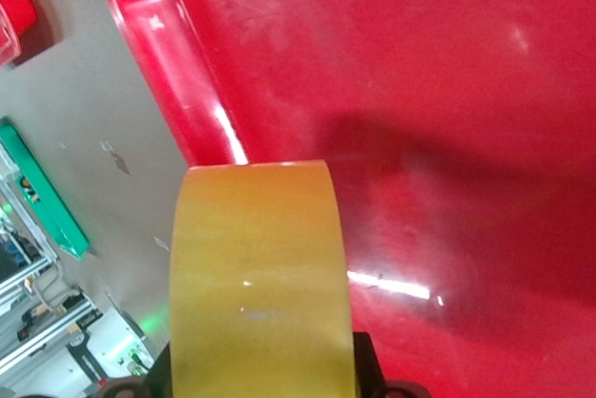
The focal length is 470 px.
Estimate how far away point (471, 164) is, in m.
0.17
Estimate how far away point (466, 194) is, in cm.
18.0
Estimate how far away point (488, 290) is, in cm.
19.9
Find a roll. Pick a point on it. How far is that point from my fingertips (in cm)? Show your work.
Where the fingertips would meet: at (276, 356), depth ~ 16.4 cm
Roll: at (263, 310), depth ~ 12.5 cm
Forward = object depth - fingertip depth = 12.5 - 16.4 = -3.9 cm
Right of the fingertips ~ -0.1 cm
Down from the fingertips ~ -2.6 cm
Total distance = sqrt(forward**2 + right**2 + down**2) = sqrt((-3.9)**2 + (-0.1)**2 + (-2.6)**2) = 4.7 cm
